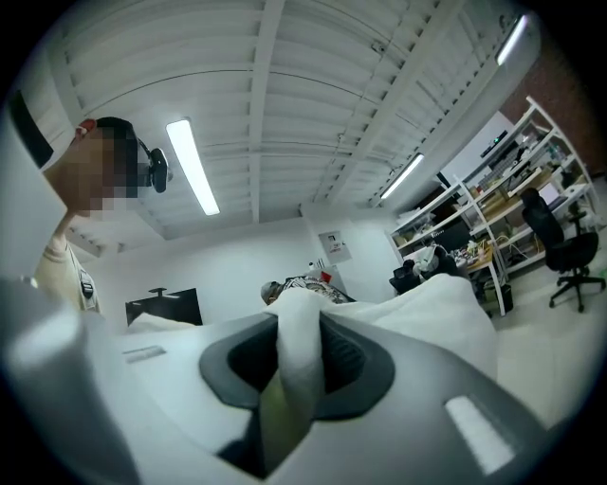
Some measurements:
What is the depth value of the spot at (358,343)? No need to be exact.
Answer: 7 cm
